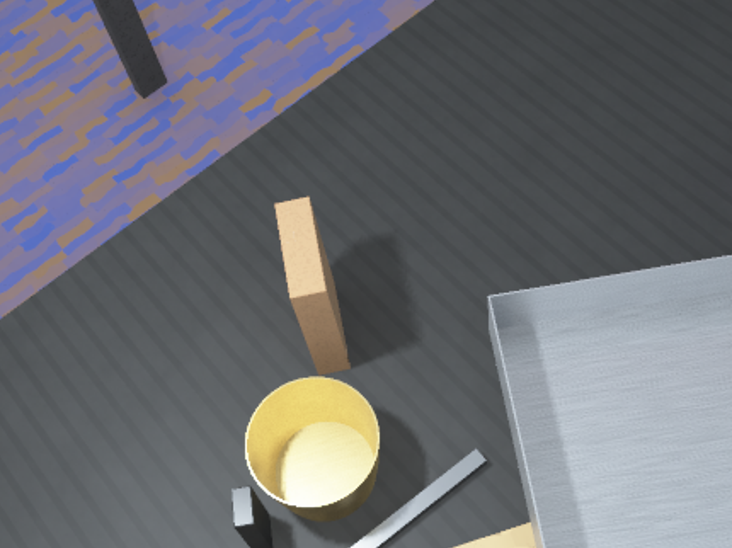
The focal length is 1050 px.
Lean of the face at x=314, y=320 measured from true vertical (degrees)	0
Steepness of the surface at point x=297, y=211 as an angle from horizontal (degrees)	0
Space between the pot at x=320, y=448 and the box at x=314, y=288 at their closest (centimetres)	3.9
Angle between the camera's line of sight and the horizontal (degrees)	60
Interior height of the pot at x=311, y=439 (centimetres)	8.0
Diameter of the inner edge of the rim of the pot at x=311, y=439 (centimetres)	11.7
